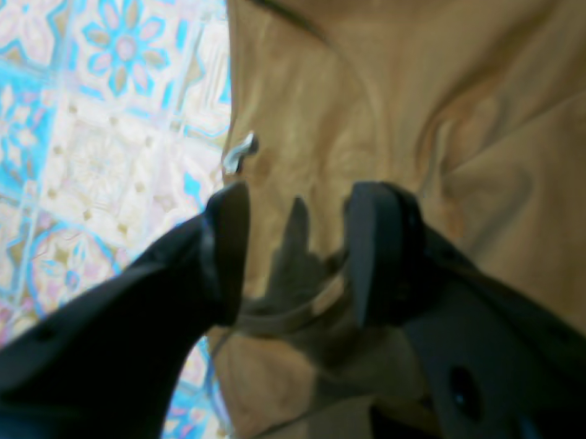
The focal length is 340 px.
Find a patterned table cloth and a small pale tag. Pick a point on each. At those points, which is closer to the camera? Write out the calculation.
Patterned table cloth: pixel (1, 124), depth ≈ 26.2 cm
Small pale tag: pixel (239, 152), depth ≈ 22.4 cm
Compare the depths: 22.4 < 26.2
Answer: small pale tag
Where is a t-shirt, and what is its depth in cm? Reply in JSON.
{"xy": [466, 154], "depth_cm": 19.6}
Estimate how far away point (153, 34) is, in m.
0.229
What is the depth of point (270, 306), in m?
0.215
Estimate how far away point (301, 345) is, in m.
0.204
